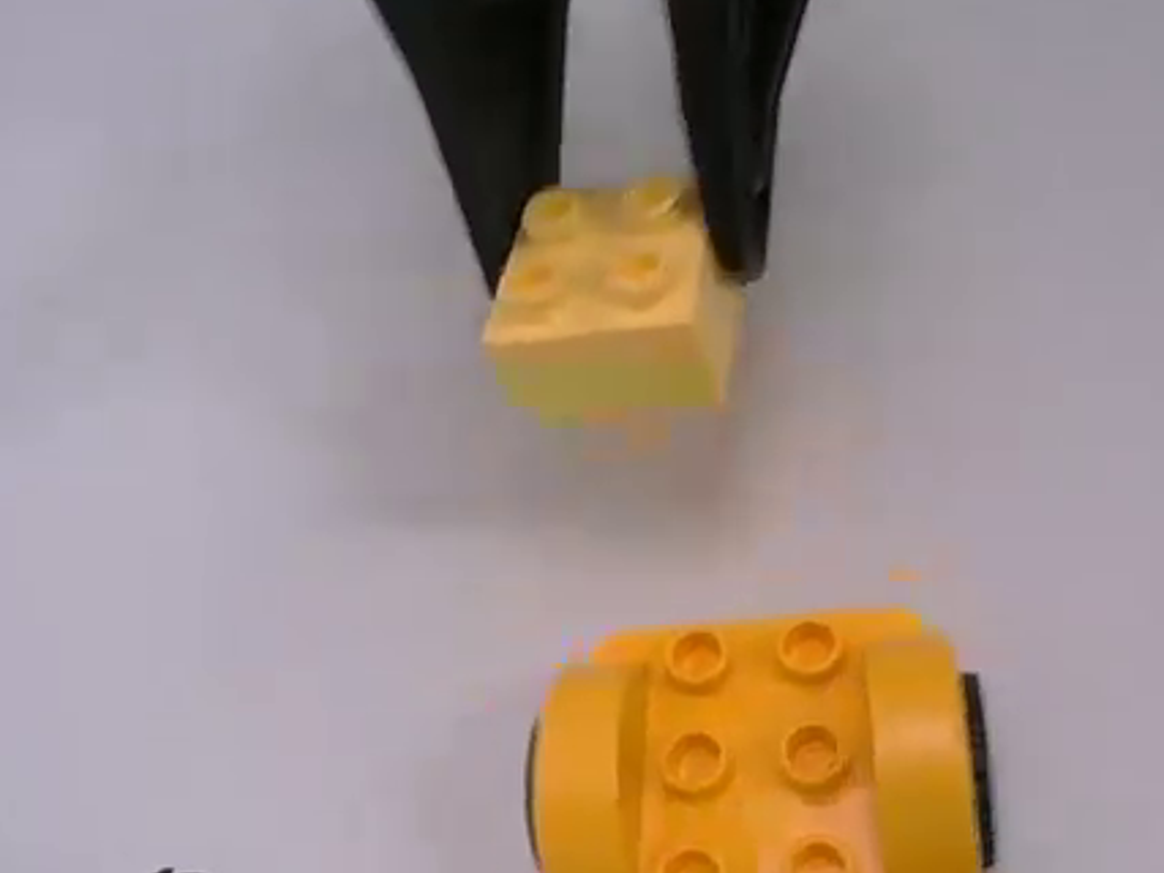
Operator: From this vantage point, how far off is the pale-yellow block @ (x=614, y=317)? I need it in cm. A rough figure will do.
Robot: 16 cm
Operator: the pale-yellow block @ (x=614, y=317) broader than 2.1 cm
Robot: Yes
